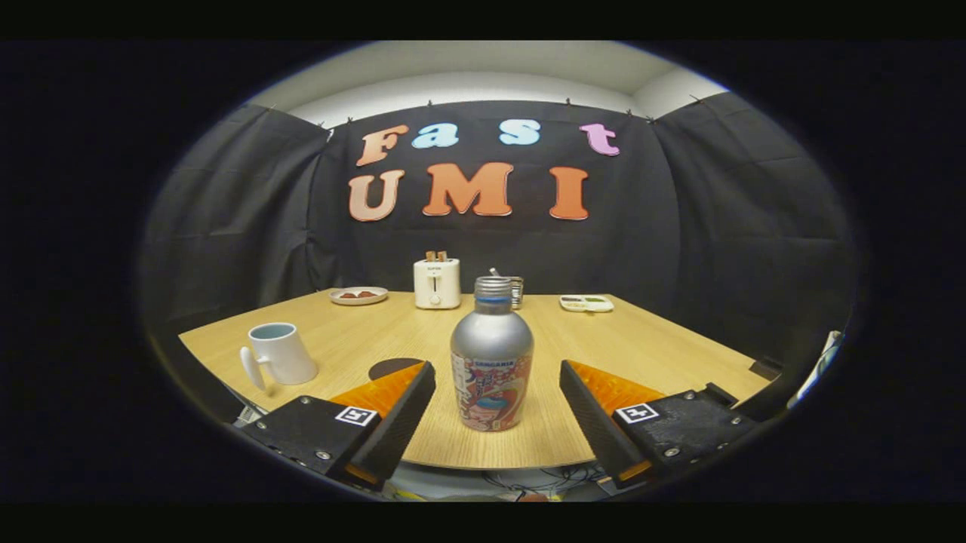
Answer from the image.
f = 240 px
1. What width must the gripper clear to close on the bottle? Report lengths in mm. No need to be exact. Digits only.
68
